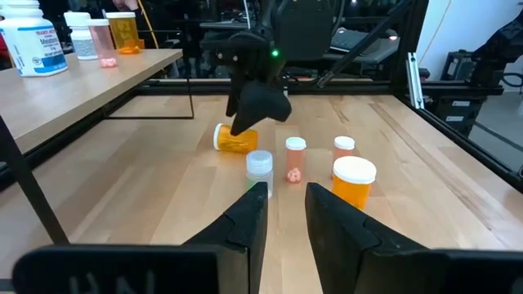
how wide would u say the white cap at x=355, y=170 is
about 4 cm
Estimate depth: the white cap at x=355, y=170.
about 28 cm
